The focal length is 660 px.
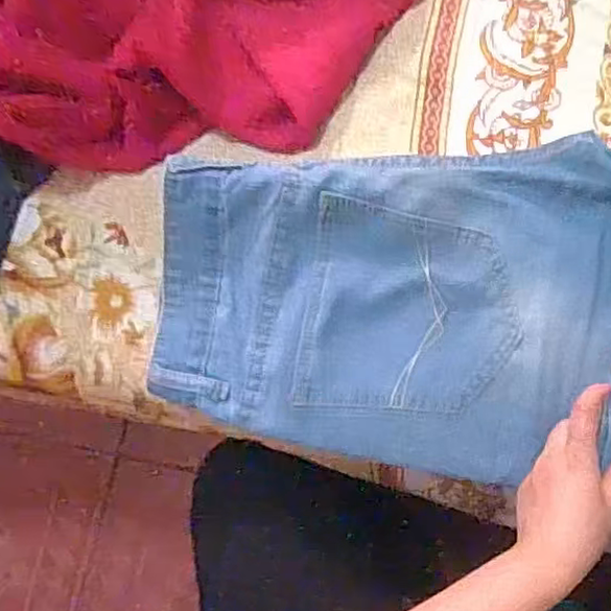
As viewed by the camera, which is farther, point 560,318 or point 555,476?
point 560,318

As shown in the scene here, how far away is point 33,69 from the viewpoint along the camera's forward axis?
1.841 ft

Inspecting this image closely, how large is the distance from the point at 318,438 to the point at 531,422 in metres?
0.163

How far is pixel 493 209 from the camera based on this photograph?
49.8 centimetres

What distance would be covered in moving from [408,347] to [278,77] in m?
0.232

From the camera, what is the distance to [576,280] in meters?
0.480

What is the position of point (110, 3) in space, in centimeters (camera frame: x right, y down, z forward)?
(-12.5, -20.7, 55.6)

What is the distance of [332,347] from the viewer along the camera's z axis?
51.5 centimetres

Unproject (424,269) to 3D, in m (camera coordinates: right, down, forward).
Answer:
(0.095, -0.025, 0.508)

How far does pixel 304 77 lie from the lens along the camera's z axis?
1.851 ft

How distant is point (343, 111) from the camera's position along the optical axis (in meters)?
0.571

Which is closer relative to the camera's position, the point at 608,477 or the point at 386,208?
the point at 608,477

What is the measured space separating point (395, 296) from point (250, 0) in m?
0.241

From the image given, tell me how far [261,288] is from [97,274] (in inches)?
5.62

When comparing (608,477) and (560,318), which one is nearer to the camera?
(608,477)

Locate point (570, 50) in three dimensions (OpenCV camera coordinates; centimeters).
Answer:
(21.9, -20.5, 53.4)

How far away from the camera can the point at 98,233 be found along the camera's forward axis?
0.602m

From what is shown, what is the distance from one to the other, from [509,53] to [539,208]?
13.9 centimetres

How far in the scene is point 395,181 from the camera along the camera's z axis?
0.516 metres

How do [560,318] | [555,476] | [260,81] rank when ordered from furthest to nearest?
[260,81] → [560,318] → [555,476]

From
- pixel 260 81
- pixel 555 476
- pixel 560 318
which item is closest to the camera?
pixel 555 476

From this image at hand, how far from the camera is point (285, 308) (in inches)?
20.75
